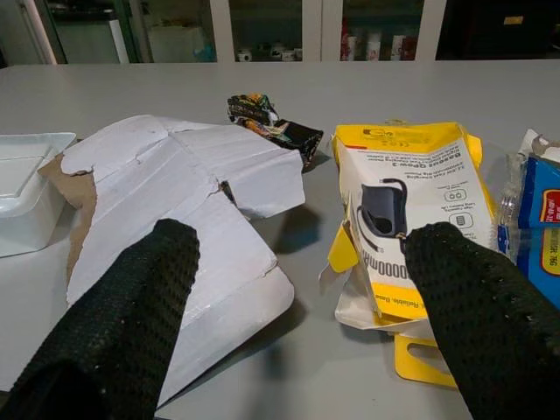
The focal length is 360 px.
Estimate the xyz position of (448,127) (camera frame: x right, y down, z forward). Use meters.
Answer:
(0.139, -0.066, 0.291)

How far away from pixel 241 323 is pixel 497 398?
11.1 centimetres

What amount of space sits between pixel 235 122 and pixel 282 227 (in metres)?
0.150

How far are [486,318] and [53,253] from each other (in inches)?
9.71

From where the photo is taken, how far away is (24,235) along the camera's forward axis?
22.4 cm

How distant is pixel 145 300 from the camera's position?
0.068 m

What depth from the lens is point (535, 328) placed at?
0.194 feet

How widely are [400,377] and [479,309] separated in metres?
0.096

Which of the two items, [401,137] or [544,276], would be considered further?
[401,137]

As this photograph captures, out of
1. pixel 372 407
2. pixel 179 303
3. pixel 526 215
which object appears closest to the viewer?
pixel 179 303

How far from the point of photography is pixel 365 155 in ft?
0.916

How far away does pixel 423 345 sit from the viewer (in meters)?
0.158

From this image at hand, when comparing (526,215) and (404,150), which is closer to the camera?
(526,215)

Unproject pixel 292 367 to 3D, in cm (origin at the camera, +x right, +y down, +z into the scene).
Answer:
(0.6, 7.1, 15.8)

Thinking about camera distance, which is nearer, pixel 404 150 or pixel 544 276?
pixel 544 276

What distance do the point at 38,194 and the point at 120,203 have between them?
0.064 m

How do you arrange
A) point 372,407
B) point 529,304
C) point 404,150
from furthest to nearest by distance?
point 404,150 → point 372,407 → point 529,304

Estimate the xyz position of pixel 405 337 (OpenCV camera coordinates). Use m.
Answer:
(0.057, 0.059, 0.159)

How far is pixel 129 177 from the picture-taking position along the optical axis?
247 millimetres

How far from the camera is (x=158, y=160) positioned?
0.243m

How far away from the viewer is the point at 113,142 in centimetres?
27.4

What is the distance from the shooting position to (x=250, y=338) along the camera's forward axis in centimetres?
17.2

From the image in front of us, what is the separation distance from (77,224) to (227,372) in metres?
0.166
